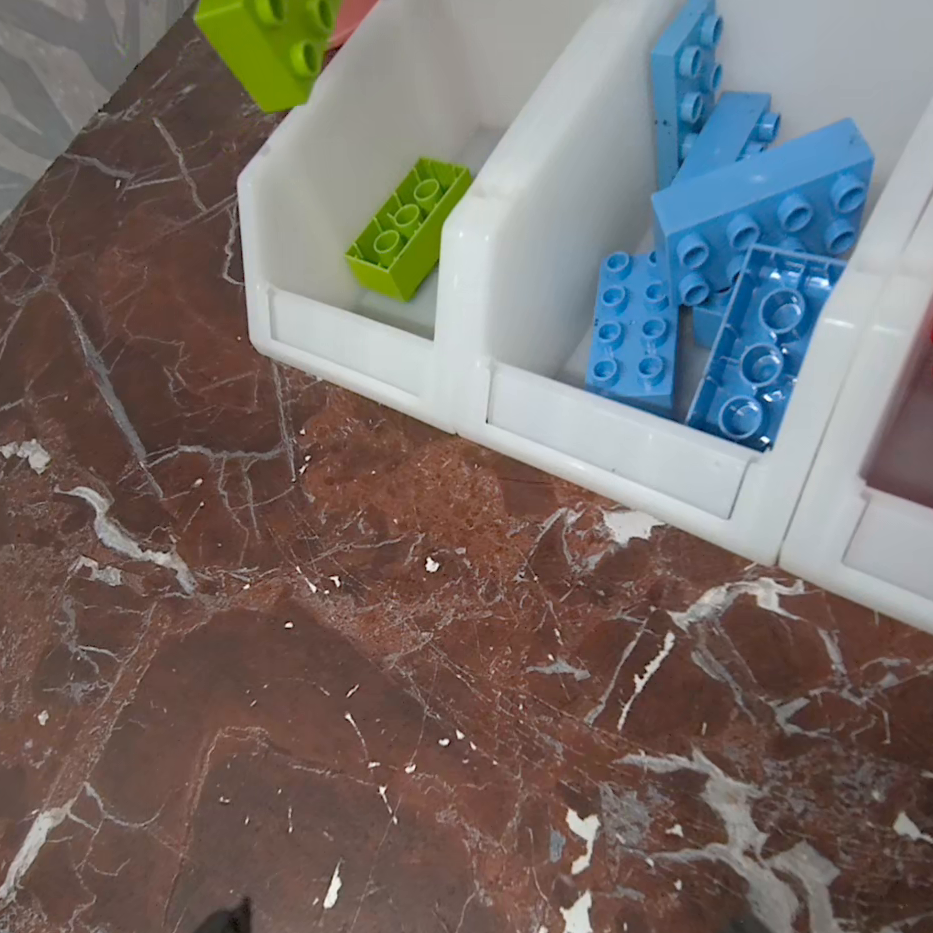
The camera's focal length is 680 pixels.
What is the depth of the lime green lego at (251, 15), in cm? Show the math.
Real size ≈ 4.2 cm
Endpoints: (200, 0), (328, 39)
Size in pixels = sqrt((328 - 200)^2 + (39 - 0)^2) = 134 px
Depth = focal length * real size / size in pixels = 680 * 4.2 / 134 = 21.3 cm
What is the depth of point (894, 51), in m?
0.228
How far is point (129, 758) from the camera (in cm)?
27.8
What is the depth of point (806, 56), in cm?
24.6
